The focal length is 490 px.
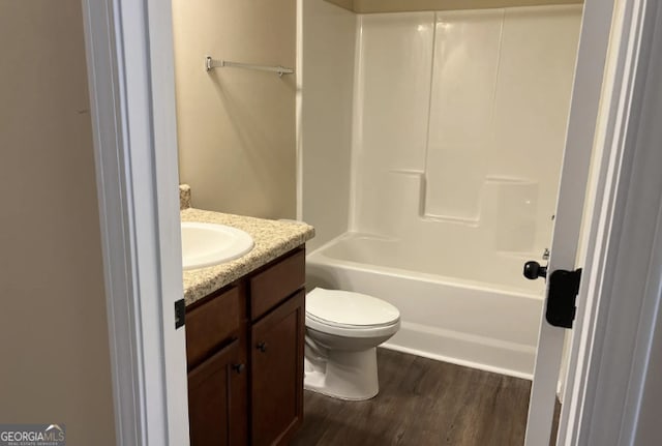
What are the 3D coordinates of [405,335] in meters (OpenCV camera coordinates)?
(0.42, 0.63, 2.74)

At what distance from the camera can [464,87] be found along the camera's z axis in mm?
3137

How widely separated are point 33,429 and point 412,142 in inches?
108

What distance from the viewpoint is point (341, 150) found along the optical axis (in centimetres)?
335

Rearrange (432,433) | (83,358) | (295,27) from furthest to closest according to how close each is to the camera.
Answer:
(295,27)
(432,433)
(83,358)

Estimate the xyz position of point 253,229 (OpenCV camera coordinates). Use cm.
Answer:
(-26, 2, 167)

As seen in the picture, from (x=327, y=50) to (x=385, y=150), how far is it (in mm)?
837

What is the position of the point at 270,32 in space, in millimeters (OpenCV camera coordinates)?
(-288, -906, 2354)

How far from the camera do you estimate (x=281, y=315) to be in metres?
1.64

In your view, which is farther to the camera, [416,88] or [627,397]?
[416,88]

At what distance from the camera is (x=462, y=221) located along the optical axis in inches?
130

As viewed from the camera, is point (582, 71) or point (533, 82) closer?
point (582, 71)

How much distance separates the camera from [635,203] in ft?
1.87

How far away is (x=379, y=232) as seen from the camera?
11.7 feet

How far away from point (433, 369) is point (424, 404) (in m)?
0.33

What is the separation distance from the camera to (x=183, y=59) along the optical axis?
194 cm

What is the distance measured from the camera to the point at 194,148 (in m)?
2.02

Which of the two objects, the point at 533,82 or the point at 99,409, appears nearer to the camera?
the point at 99,409

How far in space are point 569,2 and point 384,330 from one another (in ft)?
6.99

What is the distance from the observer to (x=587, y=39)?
0.72 metres

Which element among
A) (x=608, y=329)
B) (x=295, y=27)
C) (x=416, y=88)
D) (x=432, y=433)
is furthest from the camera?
(x=416, y=88)

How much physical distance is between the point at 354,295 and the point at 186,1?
4.85 feet

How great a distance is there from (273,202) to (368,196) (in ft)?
3.66
